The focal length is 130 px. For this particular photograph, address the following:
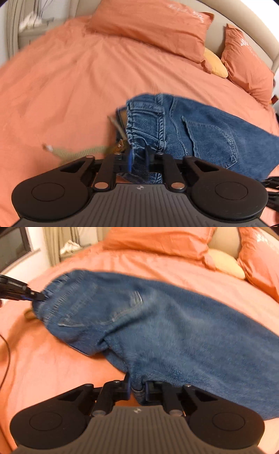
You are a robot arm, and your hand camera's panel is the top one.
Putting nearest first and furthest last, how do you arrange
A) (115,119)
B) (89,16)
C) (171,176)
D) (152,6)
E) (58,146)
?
1. (171,176)
2. (58,146)
3. (115,119)
4. (152,6)
5. (89,16)

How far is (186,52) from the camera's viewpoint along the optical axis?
1.896 ft

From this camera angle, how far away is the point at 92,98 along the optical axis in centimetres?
27.3

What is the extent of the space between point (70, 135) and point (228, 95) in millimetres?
639

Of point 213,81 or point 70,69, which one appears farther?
point 213,81

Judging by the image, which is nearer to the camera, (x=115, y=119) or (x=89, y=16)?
(x=115, y=119)

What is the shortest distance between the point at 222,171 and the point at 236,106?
57.6 centimetres

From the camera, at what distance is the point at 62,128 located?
0.204 m

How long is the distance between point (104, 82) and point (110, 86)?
0.021 metres

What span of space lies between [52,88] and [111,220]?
12.10 inches

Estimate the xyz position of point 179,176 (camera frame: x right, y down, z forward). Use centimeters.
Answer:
(2.3, 3.5, 6.8)

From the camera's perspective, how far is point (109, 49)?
1.473 feet

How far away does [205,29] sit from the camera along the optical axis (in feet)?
1.888

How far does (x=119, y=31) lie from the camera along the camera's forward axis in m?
0.545

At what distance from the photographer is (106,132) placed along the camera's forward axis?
231mm

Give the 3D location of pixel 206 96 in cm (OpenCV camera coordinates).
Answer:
(24.5, -7.2, 42.6)

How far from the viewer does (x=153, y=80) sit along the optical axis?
389 mm

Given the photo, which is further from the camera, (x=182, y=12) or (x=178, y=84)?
(x=182, y=12)

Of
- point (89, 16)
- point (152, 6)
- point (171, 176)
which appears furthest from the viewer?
point (89, 16)

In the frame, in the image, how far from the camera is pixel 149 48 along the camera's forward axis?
560mm

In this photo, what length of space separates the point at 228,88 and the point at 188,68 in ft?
0.854

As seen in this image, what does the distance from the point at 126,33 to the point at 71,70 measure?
1.303ft

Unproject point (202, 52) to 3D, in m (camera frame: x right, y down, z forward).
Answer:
(0.341, -0.350, 0.586)
